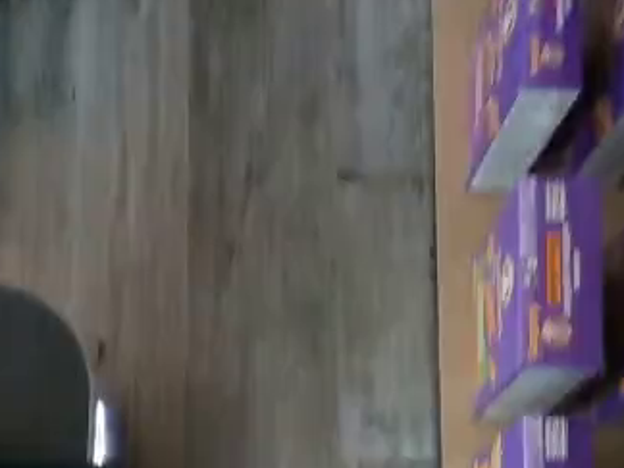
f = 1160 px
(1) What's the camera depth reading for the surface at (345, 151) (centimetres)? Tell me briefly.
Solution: 112.7 cm.
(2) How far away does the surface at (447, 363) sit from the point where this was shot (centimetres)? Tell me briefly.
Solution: Looks like 98.8 cm.
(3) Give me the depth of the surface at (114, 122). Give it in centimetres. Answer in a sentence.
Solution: I'd estimate 112.6 cm.
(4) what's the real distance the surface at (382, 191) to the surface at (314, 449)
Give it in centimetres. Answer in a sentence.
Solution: It's about 25.7 cm.
